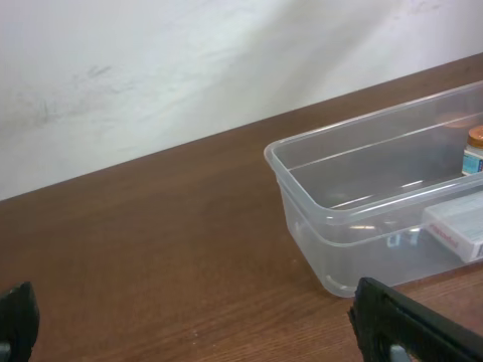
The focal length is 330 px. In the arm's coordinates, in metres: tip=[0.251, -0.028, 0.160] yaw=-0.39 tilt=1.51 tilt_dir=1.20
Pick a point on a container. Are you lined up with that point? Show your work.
Container: pixel (368, 169)
Going straight down, the gripper lands: below the picture
Gap right in the picture ~ 0.158 m
Gap up in the picture ~ 0.243 m
Picture right, in the arm's axes = (cos(yaw), sin(yaw)) = (cos(-0.39), sin(-0.39)) = (0.925, -0.380)
Picture up, in the arm's axes = (-sin(yaw), cos(yaw)) = (0.380, 0.925)
Move = gap right * picture right + gap up * picture up = 0.158 * (0.925, -0.380) + 0.243 * (0.380, 0.925) = (0.238, 0.165) m
Target = tip + move = (0.251, -0.028) + (0.238, 0.165) = (0.489, 0.137) m
Length of the move = sqrt(0.238**2 + 0.165**2) = 0.290 m
Lined up (within 0.02 m)? 0.290 >= 0.02, so no
